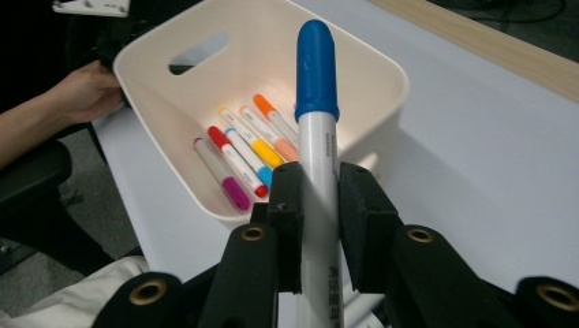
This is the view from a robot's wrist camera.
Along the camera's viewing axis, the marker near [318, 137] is 100 mm out.
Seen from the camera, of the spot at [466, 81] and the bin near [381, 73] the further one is the spot at [466, 81].
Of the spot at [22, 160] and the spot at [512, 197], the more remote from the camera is the spot at [22, 160].
